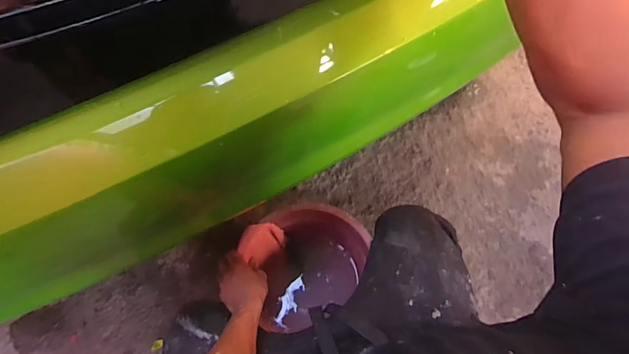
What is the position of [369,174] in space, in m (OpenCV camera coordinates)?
(0.148, -0.006, 1.059)

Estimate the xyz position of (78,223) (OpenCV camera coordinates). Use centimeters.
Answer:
(-34.2, 6.7, 56.4)

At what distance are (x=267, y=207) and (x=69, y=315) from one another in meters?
0.525

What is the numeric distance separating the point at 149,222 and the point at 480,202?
2.653 ft

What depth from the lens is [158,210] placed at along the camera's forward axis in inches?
24.41

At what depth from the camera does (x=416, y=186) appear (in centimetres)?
104.1

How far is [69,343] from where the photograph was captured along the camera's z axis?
899 mm

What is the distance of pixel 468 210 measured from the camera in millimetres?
1017

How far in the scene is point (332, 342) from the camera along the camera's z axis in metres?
0.615

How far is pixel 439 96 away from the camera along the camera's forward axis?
0.668m

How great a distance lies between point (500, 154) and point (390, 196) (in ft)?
1.100

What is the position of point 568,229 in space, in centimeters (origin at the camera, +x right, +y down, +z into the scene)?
(16.9, 3.5, 26.0)

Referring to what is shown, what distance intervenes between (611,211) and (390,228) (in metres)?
0.500

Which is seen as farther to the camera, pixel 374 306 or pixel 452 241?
pixel 452 241

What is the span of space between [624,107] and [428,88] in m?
0.398

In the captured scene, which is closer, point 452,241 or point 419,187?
point 452,241

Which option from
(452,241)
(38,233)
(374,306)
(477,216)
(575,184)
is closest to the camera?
(575,184)

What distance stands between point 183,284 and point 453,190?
735 mm

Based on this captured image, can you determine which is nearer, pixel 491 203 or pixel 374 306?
pixel 374 306

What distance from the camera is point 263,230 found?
30.29 inches

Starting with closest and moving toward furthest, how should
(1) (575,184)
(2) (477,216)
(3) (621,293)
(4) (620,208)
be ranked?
(3) (621,293), (4) (620,208), (1) (575,184), (2) (477,216)

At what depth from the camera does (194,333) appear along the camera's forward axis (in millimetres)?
630

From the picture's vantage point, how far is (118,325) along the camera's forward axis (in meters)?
0.910
